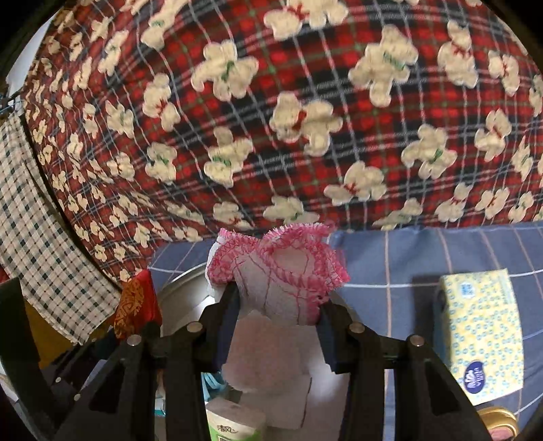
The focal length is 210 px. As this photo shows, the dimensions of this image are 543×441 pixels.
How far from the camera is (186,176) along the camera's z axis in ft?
0.88

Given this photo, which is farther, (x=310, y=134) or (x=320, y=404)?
(x=310, y=134)

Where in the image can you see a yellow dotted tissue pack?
(482, 325)

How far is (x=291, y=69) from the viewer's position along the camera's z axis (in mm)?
147

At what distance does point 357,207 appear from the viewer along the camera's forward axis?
0.26 meters

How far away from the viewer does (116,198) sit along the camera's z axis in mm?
405

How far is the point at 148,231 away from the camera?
0.47 m

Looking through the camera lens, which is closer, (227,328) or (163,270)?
(227,328)

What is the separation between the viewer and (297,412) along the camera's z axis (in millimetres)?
125

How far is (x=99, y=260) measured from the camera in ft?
1.90

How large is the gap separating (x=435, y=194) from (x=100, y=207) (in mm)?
749

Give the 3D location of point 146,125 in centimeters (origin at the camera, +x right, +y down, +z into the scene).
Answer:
(-17.3, -14.8, 21.5)

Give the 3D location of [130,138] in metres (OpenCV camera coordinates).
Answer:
(-0.215, -0.143, 0.234)

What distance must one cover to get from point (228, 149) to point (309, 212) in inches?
5.24

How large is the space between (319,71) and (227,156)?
144 mm

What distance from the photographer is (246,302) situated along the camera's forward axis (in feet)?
0.37

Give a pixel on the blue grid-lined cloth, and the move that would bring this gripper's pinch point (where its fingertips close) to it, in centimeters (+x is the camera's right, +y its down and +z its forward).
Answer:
[389, 258], offset (14.9, -0.4, 11.1)

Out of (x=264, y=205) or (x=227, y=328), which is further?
(x=264, y=205)

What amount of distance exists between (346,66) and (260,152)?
13.3cm
